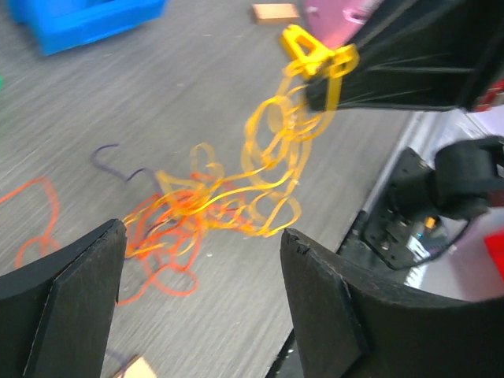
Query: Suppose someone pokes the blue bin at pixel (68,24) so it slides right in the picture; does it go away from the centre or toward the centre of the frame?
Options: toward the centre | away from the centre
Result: toward the centre
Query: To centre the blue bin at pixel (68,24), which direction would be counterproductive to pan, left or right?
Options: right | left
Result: right
